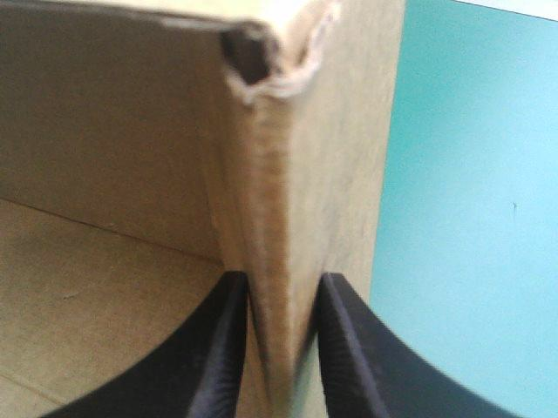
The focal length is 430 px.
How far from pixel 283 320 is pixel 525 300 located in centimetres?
18.6

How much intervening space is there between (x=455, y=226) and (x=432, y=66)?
16.5 centimetres

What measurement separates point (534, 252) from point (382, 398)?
215 millimetres

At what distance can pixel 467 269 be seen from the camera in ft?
0.780

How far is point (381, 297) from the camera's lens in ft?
0.765

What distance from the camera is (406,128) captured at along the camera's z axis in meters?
0.316

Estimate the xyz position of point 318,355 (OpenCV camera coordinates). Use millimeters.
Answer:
(12, 49, 127)

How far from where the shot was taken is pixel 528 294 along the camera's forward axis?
22.5 cm

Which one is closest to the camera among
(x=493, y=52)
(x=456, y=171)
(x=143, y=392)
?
(x=143, y=392)

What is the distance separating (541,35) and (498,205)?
20.3 centimetres

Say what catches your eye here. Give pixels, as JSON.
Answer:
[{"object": "cover", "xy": [357, 174]}, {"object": "box", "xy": [271, 219]}]

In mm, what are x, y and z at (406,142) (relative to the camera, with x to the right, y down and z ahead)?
(91, -33, 307)

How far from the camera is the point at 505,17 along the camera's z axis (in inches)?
15.73

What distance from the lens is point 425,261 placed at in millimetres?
244

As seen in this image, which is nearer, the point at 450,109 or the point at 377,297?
the point at 377,297

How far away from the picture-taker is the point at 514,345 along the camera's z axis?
0.210 metres

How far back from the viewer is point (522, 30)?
1.251 feet

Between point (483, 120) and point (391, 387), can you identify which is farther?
point (483, 120)
